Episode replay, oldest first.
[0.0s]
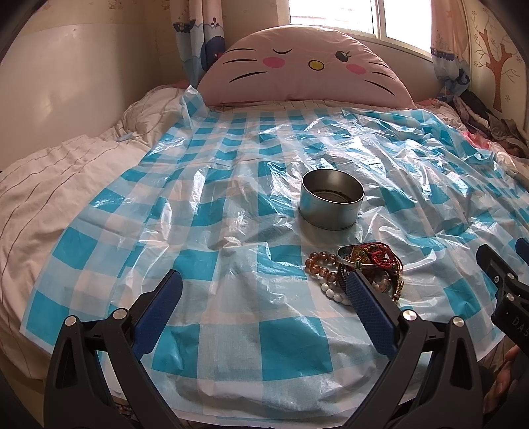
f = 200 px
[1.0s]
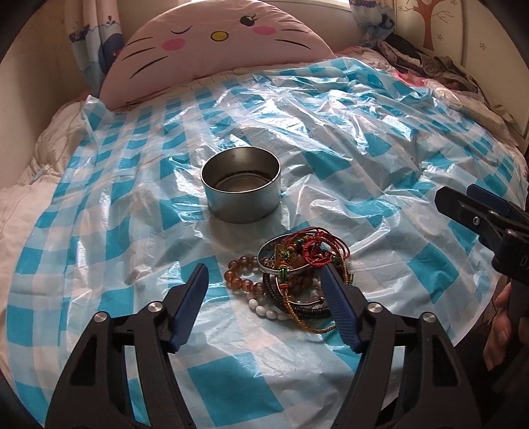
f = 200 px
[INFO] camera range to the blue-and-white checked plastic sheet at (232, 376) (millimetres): 109
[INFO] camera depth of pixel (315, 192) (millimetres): 260
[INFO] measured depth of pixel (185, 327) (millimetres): 73
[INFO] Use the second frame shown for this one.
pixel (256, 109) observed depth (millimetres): 448
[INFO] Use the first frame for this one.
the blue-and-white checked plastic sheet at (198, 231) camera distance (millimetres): 299
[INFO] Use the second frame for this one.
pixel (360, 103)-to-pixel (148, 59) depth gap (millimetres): 109
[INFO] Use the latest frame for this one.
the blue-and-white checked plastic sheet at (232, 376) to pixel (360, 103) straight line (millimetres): 599
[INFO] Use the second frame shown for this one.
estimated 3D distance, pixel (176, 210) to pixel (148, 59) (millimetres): 786
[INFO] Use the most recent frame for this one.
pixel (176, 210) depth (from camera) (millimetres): 248
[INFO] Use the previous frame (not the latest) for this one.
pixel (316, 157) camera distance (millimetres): 445
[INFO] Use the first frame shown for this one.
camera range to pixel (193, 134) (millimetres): 616
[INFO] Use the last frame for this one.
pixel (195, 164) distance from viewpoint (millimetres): 318
